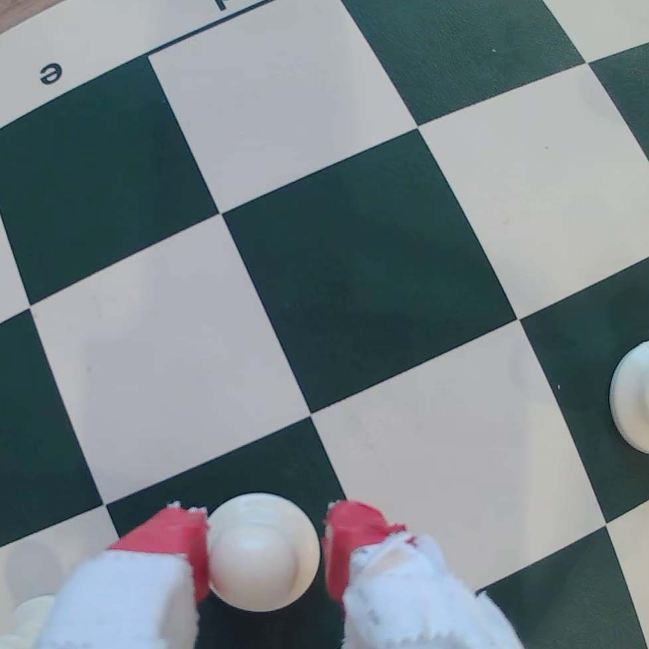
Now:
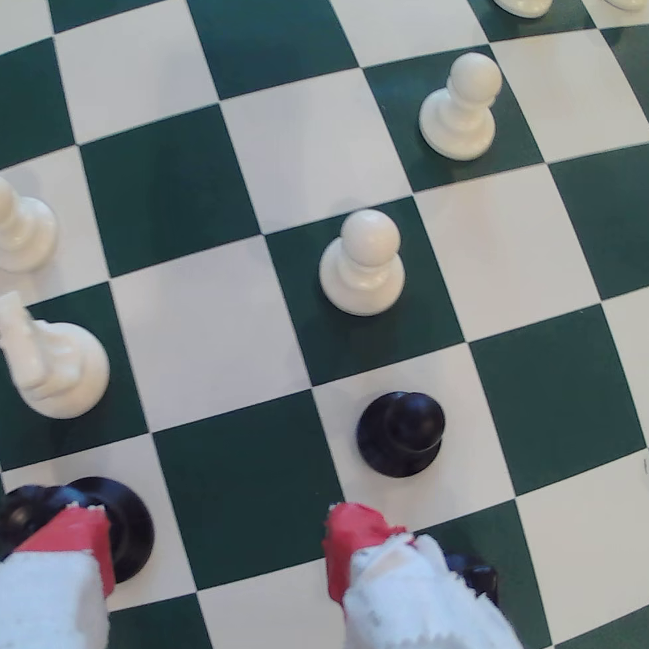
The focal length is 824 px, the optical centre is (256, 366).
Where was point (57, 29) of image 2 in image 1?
[24, 297]
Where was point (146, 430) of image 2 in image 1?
out of view
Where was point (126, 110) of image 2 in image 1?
[162, 444]
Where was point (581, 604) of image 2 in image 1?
out of view
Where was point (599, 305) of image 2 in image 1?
out of view
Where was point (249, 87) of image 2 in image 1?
[347, 384]
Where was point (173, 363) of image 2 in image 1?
out of view
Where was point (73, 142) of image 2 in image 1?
[93, 504]
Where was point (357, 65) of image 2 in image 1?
[506, 317]
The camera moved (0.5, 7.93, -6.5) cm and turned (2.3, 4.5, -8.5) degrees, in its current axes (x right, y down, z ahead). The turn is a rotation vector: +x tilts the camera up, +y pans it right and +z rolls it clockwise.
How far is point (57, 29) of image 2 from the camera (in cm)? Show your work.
In image 1: (24, 297)
Lens distortion: too large to triangulate
Estimated depth ≈ 20.1 cm
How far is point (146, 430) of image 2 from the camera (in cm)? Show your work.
In image 1: out of view, so can't triangulate
Estimated depth ≈ 18.1 cm
